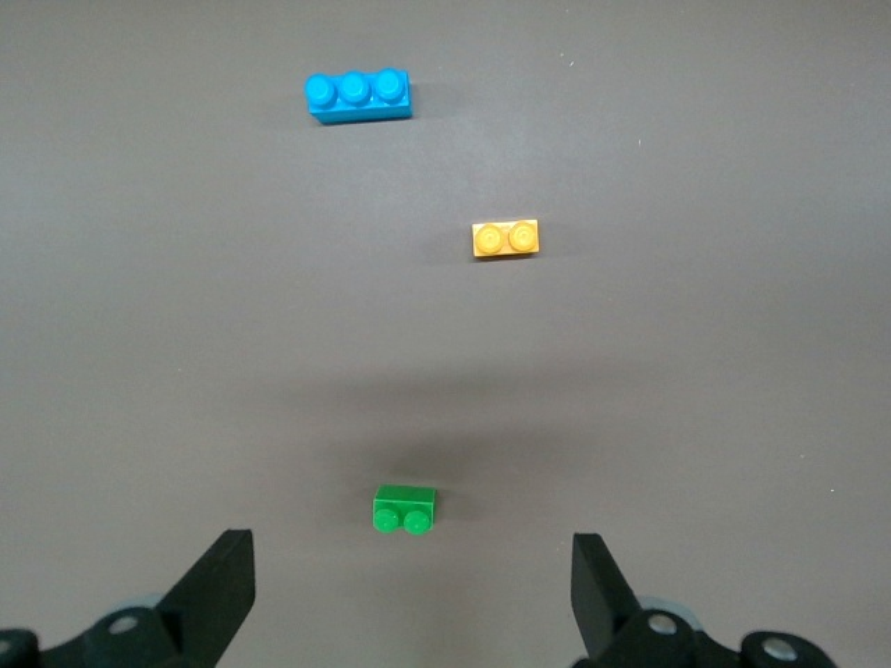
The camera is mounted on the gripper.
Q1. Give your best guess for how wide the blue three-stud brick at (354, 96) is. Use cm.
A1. Best guess: 4.4cm.

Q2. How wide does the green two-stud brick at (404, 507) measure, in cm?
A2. Best guess: 4.4cm.

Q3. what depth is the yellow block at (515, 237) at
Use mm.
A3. Around 515mm.

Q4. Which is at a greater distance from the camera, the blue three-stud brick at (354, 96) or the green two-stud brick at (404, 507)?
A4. I'd go with the green two-stud brick.

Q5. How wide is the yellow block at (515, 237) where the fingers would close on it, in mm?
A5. Close to 33mm.

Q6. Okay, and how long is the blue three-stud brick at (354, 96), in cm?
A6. Best guess, 9.4cm.

